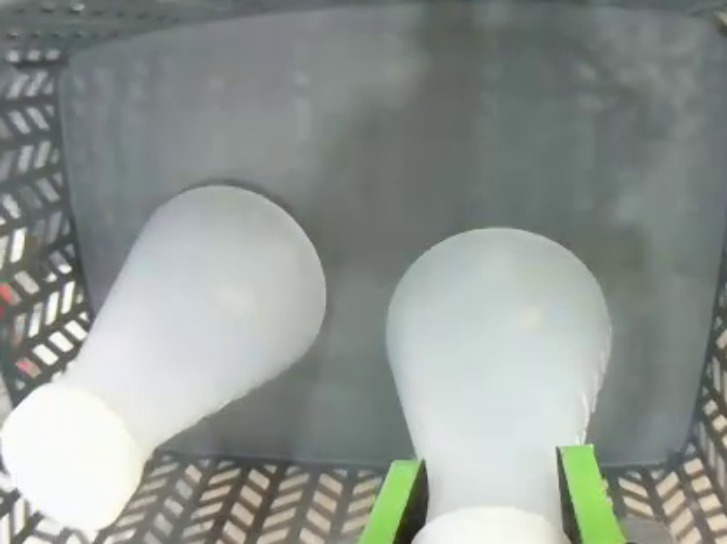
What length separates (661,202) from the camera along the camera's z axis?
0.742ft

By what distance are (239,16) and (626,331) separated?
0.200 meters

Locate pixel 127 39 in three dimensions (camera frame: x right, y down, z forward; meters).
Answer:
(-0.100, -0.097, 0.242)

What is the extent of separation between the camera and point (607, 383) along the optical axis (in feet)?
0.843

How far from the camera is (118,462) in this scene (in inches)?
5.83

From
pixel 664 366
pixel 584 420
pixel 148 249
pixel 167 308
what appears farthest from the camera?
pixel 664 366

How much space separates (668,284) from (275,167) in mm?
164

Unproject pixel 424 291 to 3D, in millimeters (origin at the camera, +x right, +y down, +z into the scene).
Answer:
(21, 7, 221)

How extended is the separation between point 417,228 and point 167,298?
0.335 ft

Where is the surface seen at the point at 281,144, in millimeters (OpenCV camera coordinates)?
(-33, -50, 246)

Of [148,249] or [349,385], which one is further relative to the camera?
[349,385]

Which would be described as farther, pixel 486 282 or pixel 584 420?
pixel 486 282

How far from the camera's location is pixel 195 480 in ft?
0.959

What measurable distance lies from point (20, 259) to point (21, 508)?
0.104m

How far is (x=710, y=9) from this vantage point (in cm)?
18.2

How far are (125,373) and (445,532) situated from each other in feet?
0.316

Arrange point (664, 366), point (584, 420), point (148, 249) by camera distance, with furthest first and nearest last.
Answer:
point (664, 366)
point (148, 249)
point (584, 420)

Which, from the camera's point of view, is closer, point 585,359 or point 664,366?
point 585,359

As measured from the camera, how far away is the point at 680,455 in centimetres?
26.1

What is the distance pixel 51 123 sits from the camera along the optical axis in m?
0.255

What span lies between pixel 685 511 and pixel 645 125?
0.529ft

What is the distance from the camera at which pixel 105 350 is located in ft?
0.551

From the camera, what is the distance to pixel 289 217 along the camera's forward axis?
253mm
